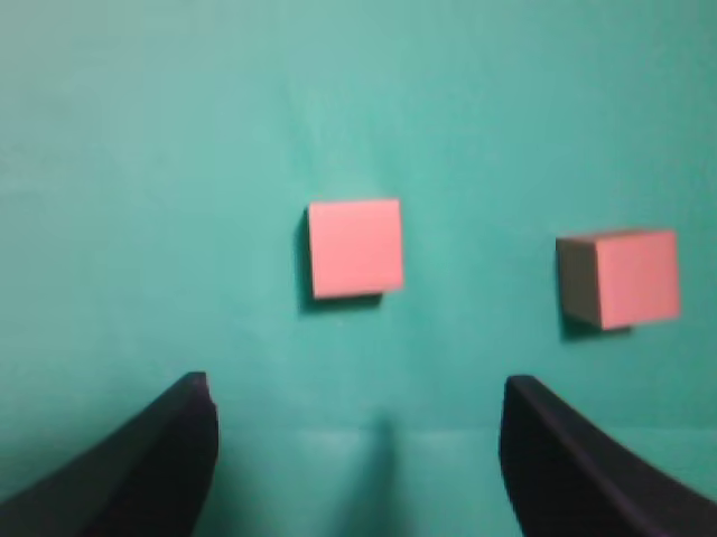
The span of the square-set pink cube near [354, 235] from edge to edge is 3.1cm.
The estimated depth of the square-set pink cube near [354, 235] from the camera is 18.3cm.
